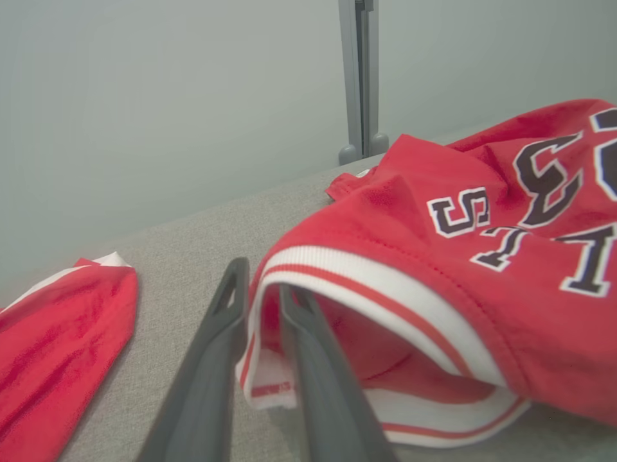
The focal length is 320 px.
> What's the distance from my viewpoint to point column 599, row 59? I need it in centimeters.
about 77.8 cm
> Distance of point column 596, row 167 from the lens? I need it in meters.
about 0.180 m
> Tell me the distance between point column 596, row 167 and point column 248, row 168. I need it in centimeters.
about 54.3 cm
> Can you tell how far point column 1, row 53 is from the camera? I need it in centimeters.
about 40.3 cm
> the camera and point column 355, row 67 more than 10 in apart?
yes
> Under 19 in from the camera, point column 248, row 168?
no
